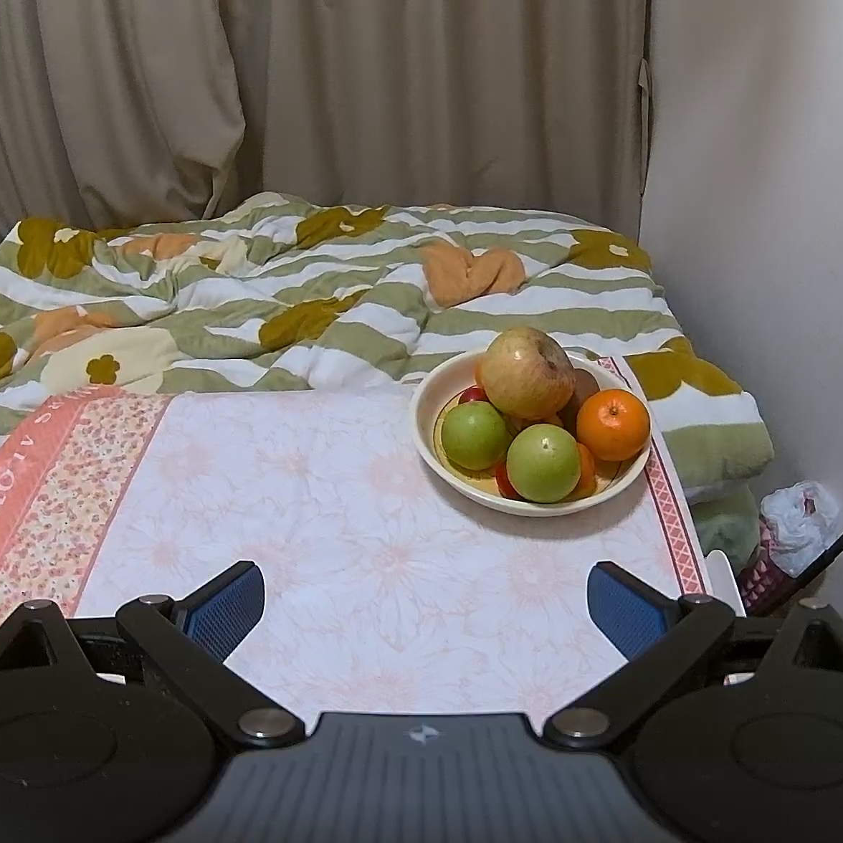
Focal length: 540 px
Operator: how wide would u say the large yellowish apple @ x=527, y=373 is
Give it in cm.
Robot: About 7.1 cm, judging by the image.
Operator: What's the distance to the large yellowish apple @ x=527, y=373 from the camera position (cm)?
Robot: Maybe 38.0 cm.
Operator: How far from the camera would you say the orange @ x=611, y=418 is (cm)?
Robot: 38.6 cm from the camera.
